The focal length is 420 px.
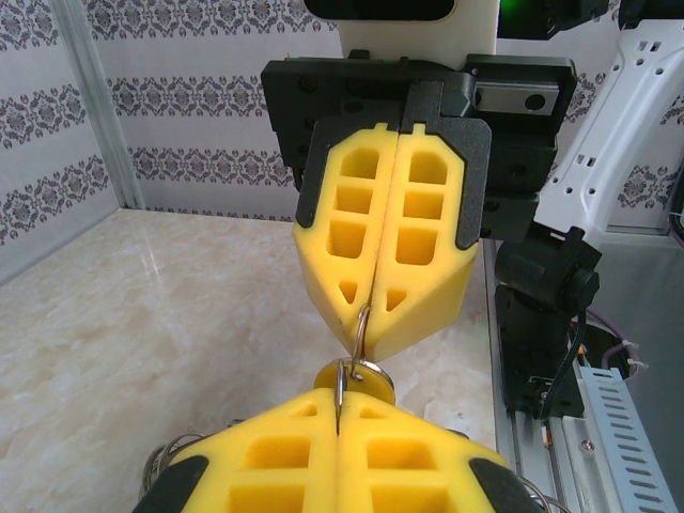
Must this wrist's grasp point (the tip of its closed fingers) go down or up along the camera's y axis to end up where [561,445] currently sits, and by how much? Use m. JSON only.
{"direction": "down", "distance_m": 0.130}

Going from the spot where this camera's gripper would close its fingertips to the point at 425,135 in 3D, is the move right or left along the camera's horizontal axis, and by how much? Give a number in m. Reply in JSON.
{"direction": "right", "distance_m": 0.026}

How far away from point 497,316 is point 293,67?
1.411 feet

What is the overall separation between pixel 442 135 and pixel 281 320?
0.440 m

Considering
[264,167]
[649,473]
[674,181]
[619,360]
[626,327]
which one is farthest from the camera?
[264,167]

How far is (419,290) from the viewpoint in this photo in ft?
0.354

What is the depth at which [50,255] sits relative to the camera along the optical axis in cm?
70.6

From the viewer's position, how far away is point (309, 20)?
0.646 metres

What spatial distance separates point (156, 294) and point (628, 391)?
58.2 cm

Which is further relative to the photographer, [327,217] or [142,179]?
[142,179]

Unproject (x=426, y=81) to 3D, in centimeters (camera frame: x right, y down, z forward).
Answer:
(2.9, -5.5, 13.0)

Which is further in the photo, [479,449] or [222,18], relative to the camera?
[222,18]

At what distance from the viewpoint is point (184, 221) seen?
31.09 inches

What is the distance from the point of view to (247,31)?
2.230 feet

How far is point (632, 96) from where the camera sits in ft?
1.171

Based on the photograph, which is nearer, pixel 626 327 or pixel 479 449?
pixel 479 449

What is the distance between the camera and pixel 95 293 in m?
0.605

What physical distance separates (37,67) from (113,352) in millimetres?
531

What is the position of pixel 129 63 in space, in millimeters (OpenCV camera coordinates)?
(-375, -360, 762)

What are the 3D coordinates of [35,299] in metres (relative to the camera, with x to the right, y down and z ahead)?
(-0.431, 0.057, 0.599)

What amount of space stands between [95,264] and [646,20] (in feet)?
2.485

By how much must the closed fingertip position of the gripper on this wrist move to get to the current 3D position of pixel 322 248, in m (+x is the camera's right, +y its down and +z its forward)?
(-0.004, -0.037, 0.022)

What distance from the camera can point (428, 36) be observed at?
0.131 meters

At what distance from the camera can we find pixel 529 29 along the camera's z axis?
0.685 feet

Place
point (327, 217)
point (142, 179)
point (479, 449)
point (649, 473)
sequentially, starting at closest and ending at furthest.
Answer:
point (479, 449) → point (327, 217) → point (649, 473) → point (142, 179)

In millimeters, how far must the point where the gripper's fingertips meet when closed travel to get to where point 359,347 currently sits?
18

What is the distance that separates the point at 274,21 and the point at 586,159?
51.8 cm
